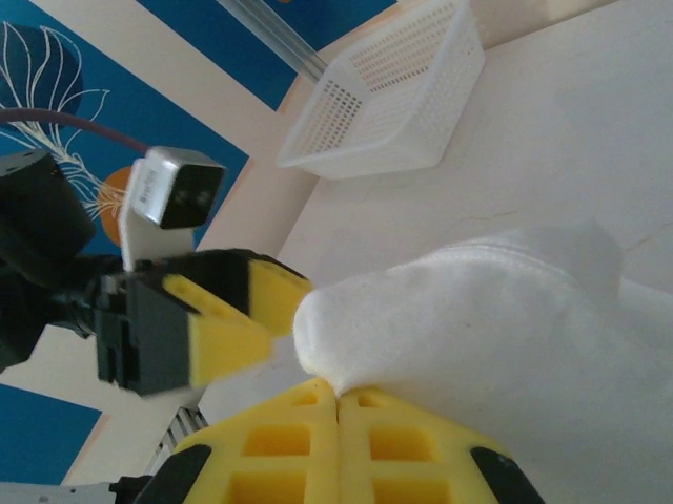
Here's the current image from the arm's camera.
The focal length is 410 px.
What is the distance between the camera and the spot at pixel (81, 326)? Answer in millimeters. 266
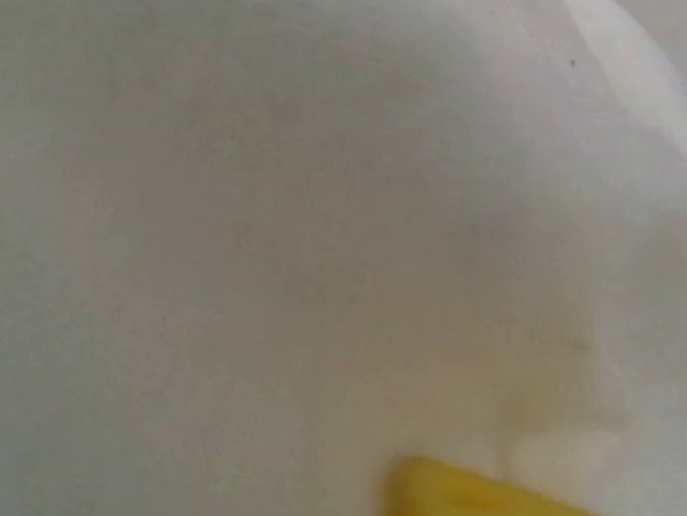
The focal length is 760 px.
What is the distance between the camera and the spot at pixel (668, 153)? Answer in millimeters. 239
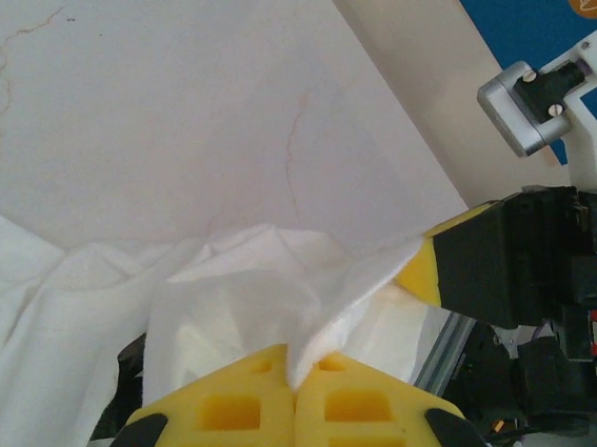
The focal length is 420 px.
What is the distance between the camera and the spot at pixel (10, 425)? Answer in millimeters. 226
